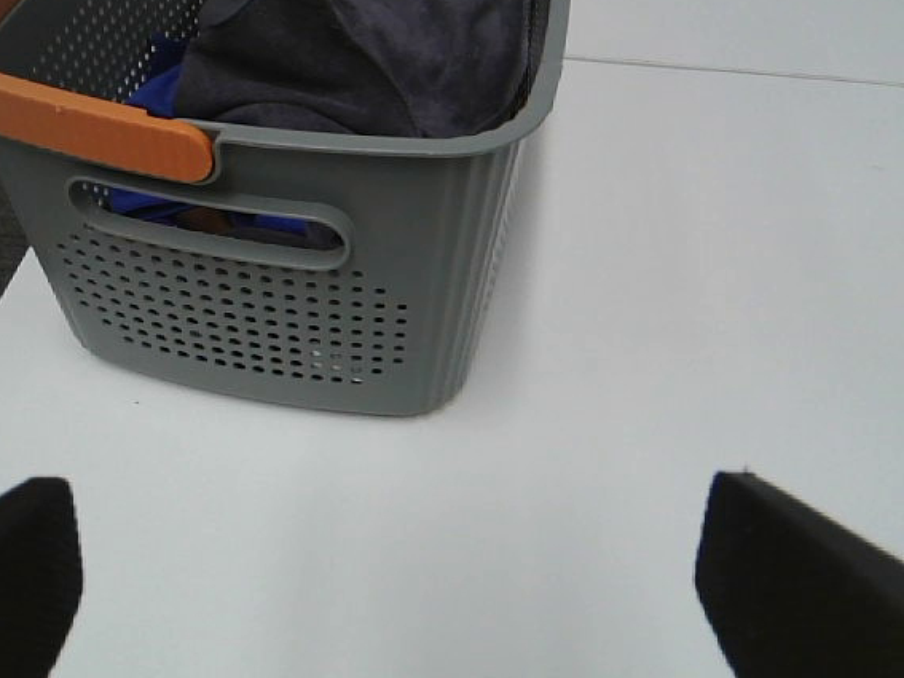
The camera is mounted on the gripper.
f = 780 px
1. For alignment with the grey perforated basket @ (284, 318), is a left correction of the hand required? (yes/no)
Yes.
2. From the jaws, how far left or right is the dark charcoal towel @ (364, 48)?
Left 1.0cm.
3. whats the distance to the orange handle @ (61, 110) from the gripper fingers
23.4cm.
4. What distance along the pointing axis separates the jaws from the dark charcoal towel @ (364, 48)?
38.5cm.
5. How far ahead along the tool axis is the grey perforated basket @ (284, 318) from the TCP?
24.7cm.
